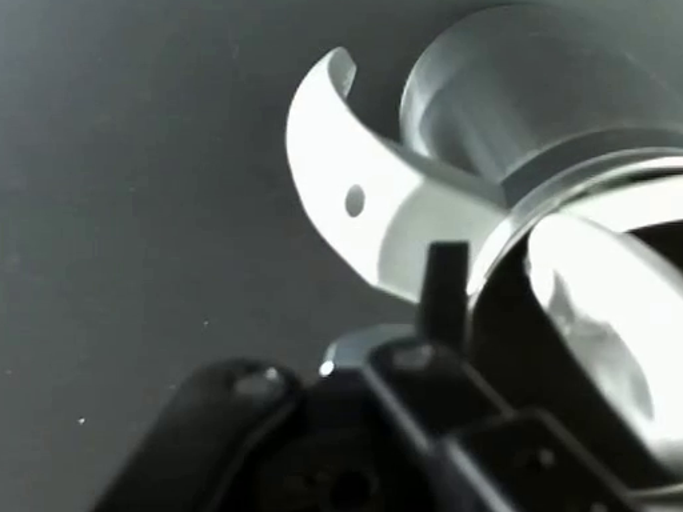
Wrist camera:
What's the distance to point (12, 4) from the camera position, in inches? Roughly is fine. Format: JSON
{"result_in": 16}
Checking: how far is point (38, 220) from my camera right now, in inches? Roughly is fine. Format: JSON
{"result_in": 17}
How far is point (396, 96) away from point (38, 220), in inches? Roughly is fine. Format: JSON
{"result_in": 6}
